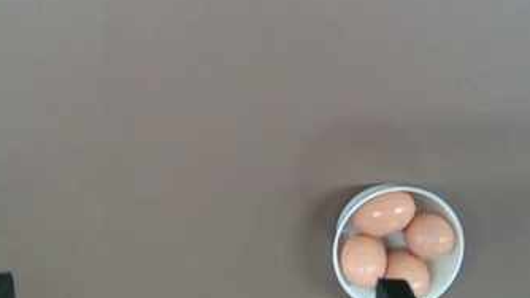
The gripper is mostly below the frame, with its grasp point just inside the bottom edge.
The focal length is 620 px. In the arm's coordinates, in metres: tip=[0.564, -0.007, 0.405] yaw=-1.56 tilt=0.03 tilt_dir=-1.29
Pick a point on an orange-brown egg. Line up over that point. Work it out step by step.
Orange-brown egg: pixel (429, 232)
Going straight down, the gripper lands at: (209, 84)
Offset right in the image ≈ 0.197 m
Offset up in the image ≈ -0.133 m
Image right, in the arm's axes = (cos(yaw), sin(yaw)) = (cos(-1.56), sin(-1.56)) = (0.011, -1.000)
Image up, in the arm's axes = (-sin(yaw), cos(yaw)) = (1.000, 0.011)
Move = offset right × image right + offset up × image up = 0.197 × (0.011, -1.000) + (-0.133) × (1.000, 0.011) = (-0.131, -0.198) m
Target = tip + move = (0.564, -0.007) + (-0.131, -0.198) = (0.433, -0.205) m
Distance to move = √((-0.131)² + (-0.198)²) = 0.237 m
Already lined up (within 0.02 m)? 0.237 ≥ 0.02, so no
